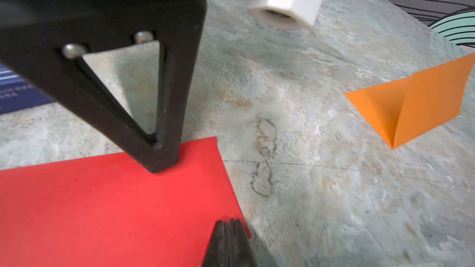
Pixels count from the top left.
### From the middle of the image, which direction, right or left, should a sideways sweep go so that it reaches the border having never met the red paper at (89, 227)?
Right

### Which direction, left or right, would you tug the red paper at (89, 227) to get it farther from the middle of the image?
Left

